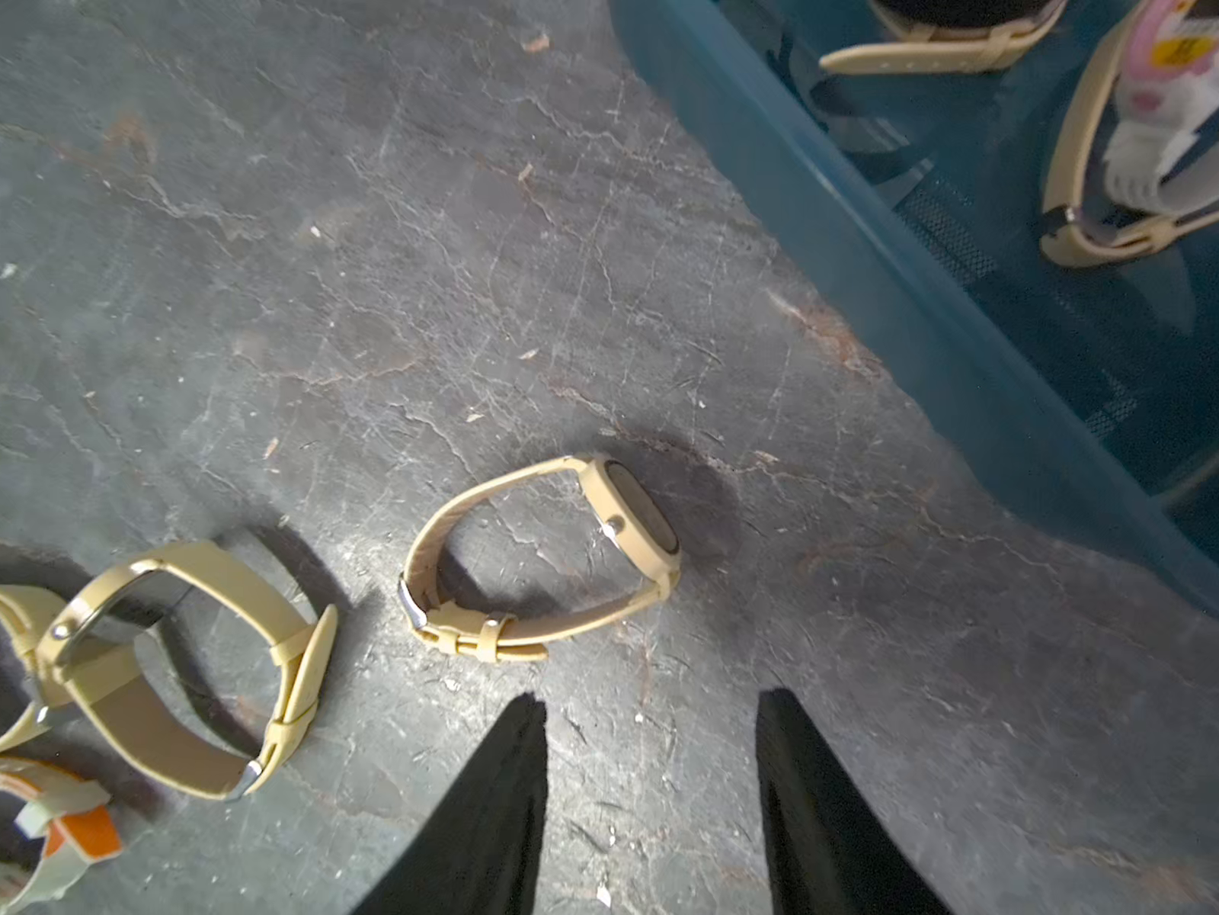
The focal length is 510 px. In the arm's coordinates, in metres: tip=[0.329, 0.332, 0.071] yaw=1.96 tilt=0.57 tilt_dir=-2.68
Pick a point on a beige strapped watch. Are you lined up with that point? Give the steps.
Beige strapped watch: pixel (46, 707)
Spot straight below the gripper: (660, 651)
Offset right in the picture ≈ -0.173 m
Offset up in the picture ≈ -0.014 m
Picture right, in the arm's axes = (cos(yaw), sin(yaw)) = (cos(1.96), sin(1.96)) = (-0.379, 0.925)
Picture up, in the arm's axes = (-sin(yaw), cos(yaw)) = (-0.925, -0.379)
Move = offset right × picture right + offset up × picture up = -0.173 × (-0.379, 0.925) + (-0.014) × (-0.925, -0.379) = (0.079, -0.155) m
Goal = tip + move = (0.329, 0.332) + (0.079, -0.155) = (0.408, 0.177) m
Length of the move = √(0.079² + (-0.155)²) = 0.174 m
Lined up (within 0.02 m)? 0.174 ≥ 0.02, so no
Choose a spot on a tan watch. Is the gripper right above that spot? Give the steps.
Tan watch: pixel (97, 669)
Spot straight below the gripper: (660, 651)
Offset right in the picture ≈ -0.157 m
Offset up in the picture ≈ -0.004 m
Picture right, in the arm's axes = (cos(yaw), sin(yaw)) = (cos(1.96), sin(1.96)) = (-0.379, 0.925)
Picture up, in the arm's axes = (-sin(yaw), cos(yaw)) = (-0.925, -0.379)
Move = offset right × picture right + offset up × picture up = -0.157 × (-0.379, 0.925) + (-0.004) × (-0.925, -0.379) = (0.063, -0.144) m
Goal = tip + move = (0.329, 0.332) + (0.063, -0.144) = (0.392, 0.188) m
Length of the move = √(0.063² + (-0.144)²) = 0.157 m
Lined up (within 0.02 m)? 0.157 ≥ 0.02, so no
